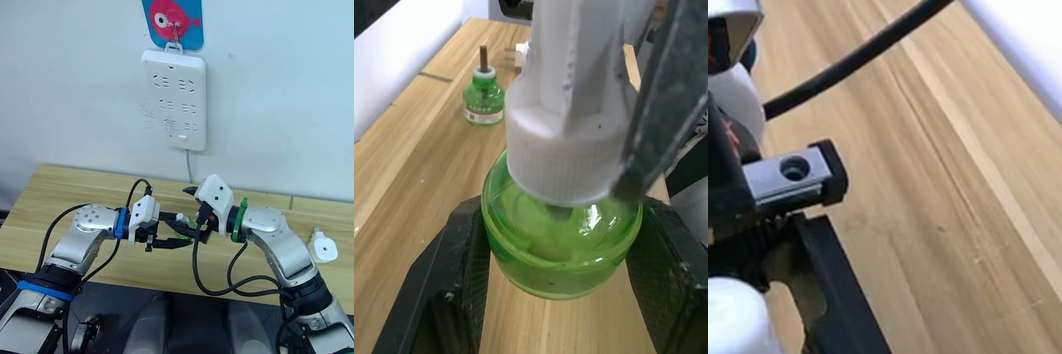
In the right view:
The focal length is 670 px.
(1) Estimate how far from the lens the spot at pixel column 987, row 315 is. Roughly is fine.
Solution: 0.27 meters
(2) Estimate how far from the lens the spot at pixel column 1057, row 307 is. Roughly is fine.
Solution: 0.28 meters
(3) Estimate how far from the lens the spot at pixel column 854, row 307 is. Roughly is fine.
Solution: 0.13 meters
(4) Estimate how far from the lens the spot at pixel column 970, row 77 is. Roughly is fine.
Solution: 0.39 meters
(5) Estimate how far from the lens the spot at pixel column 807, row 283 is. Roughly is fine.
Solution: 0.14 meters
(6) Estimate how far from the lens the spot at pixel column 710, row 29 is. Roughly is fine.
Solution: 0.09 meters
